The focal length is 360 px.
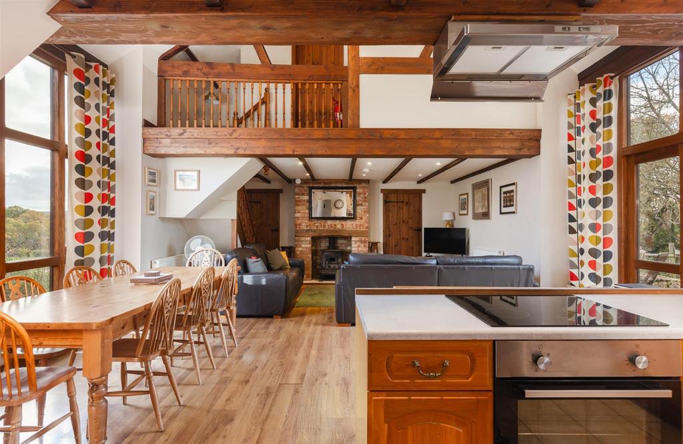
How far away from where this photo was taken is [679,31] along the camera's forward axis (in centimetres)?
203

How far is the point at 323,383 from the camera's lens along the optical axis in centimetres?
284

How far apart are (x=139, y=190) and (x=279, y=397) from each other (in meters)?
3.48

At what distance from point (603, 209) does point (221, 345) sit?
4.56 meters

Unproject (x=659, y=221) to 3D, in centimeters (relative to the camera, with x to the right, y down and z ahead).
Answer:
(330, 0, 377)

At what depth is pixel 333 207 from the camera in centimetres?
837

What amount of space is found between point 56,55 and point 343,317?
163 inches

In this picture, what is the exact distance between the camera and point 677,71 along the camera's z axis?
11.5ft

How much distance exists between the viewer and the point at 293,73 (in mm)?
5234

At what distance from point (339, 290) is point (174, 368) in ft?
6.41

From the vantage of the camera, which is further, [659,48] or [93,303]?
[659,48]

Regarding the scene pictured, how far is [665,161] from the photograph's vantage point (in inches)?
145

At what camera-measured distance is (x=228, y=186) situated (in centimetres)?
568

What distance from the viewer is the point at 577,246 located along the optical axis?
4500mm

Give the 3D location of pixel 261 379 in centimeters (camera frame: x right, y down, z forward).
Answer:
(-65, 126, 292)

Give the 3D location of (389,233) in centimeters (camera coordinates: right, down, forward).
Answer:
(117, 27, 889)

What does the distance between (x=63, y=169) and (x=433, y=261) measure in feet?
13.7

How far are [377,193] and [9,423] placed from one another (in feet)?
25.4

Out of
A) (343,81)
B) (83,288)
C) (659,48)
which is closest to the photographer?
(83,288)

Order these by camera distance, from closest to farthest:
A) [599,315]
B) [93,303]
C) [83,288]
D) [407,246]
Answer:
[599,315] < [93,303] < [83,288] < [407,246]

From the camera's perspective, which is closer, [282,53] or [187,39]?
[187,39]

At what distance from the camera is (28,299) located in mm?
2328

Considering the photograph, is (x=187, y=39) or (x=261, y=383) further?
(x=261, y=383)
